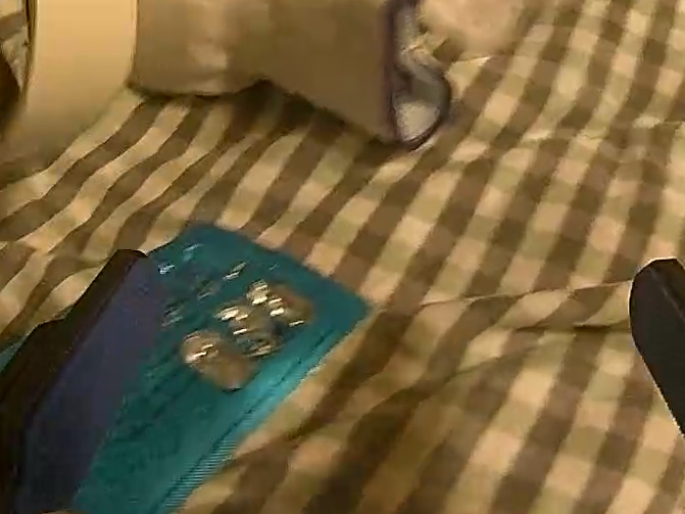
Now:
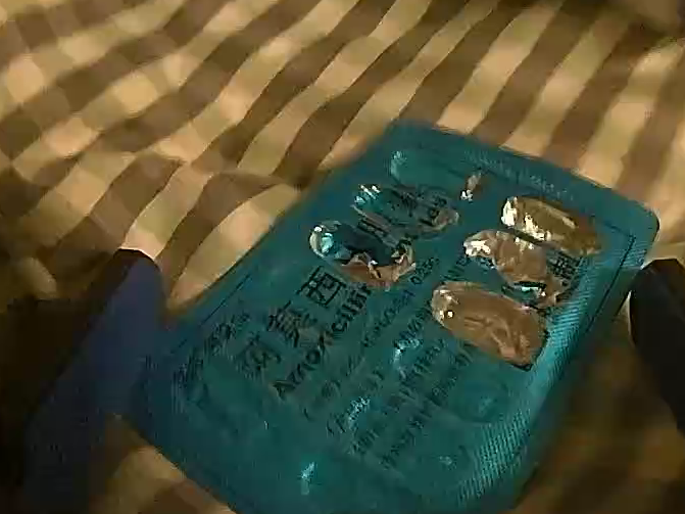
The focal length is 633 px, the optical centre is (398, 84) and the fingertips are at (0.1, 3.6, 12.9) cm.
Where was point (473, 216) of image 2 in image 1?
[228, 290]
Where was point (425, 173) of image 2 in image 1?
[201, 259]
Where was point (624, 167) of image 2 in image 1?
[345, 254]
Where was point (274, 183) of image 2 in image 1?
[98, 264]
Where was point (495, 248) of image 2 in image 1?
[238, 314]
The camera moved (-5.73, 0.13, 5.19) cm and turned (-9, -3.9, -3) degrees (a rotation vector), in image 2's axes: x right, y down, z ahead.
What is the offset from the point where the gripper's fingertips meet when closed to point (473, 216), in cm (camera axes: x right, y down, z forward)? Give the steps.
In image 1: (228, 290)
Lens distortion: too large to triangulate
Depth: about 12.3 cm
Right of the camera = (x - centre x) * depth / focal length = (473 - 398) * 12.3 / 633 = 1.5 cm
Down from the camera = (y - centre y) * depth / focal length = (216 - 84) * 12.3 / 633 = 2.6 cm
Offset = (right, down, depth) - fingertips = (1.5, 2.6, 12.3) - (0.1, 3.6, 12.9) = (1.4, -1.0, -0.6) cm
Between the fingers? maybe
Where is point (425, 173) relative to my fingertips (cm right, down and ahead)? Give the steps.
In image 1: (201, 259)
Lens distortion: too large to triangulate
Depth: about 13.1 cm
Right of the camera = (x - centre x) * depth / focal length = (425 - 398) * 13.1 / 633 = 0.6 cm
Down from the camera = (y - centre y) * depth / focal length = (173 - 84) * 13.1 / 633 = 1.8 cm
Offset = (right, down, depth) - fingertips = (0.6, 1.8, 13.1) - (0.1, 3.6, 12.9) = (0.5, -1.8, 0.2) cm
Between the fingers? maybe
